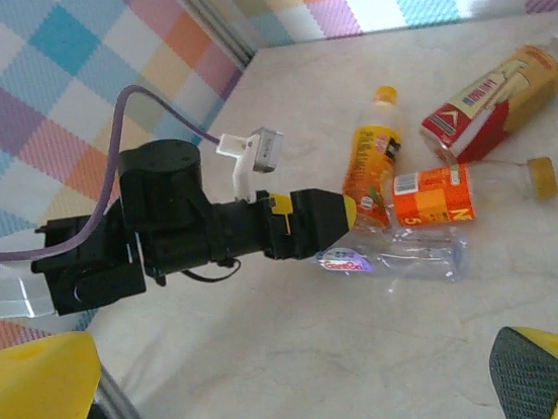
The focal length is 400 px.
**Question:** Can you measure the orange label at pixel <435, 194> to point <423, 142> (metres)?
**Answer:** 0.131

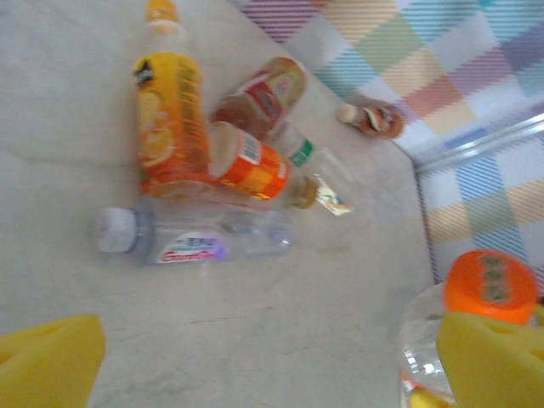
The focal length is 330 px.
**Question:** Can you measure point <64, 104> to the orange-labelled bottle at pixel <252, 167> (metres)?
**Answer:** 0.168

